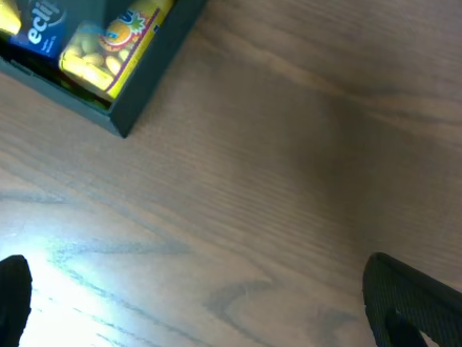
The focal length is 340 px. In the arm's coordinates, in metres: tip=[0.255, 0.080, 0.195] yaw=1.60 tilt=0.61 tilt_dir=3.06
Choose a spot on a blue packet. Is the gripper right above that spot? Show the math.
Blue packet: at (40, 36)
Spot straight below the gripper: (174, 237)
Gap right in the image ≈ -0.104 m
Gap up in the image ≈ 0.150 m
Image right, in the arm's axes = (cos(yaw), sin(yaw)) = (cos(1.60), sin(1.60)) = (-0.029, 1.000)
Image up, in the arm's axes = (-sin(yaw), cos(yaw)) = (-1.000, -0.029)
Move = gap right · image right + gap up · image up = -0.104 · (-0.029, 1.000) + 0.150 · (-1.000, -0.029) = (-0.147, -0.108) m
Target = tip + move = (0.255, 0.080) + (-0.147, -0.108) = (0.108, -0.028) m
Distance to move = √((-0.147)² + (-0.108)²) = 0.182 m
Lined up (within 0.02 m)? 0.182 ≥ 0.02, so no
